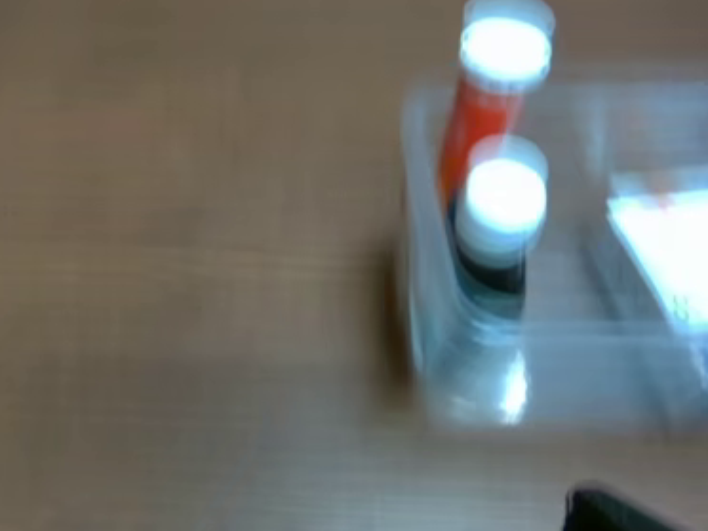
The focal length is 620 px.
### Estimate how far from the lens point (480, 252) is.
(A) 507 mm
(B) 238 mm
B

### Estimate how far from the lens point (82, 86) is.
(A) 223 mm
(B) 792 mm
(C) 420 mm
C

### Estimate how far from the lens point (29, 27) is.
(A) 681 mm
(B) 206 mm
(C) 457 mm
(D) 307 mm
C

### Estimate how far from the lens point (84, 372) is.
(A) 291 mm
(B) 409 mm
A

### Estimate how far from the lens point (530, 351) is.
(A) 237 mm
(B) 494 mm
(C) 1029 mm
A

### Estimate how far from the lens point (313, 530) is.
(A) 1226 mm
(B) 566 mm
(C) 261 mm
C

